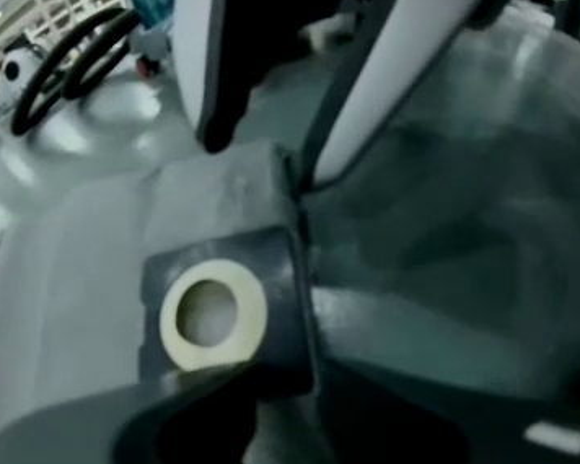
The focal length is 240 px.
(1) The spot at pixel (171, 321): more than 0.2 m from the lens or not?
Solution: No
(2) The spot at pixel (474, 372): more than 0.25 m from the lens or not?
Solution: No
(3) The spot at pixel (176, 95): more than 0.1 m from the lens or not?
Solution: Yes
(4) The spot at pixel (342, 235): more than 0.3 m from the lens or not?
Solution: No
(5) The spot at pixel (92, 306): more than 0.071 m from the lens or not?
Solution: Yes
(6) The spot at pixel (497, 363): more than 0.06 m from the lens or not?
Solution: Yes
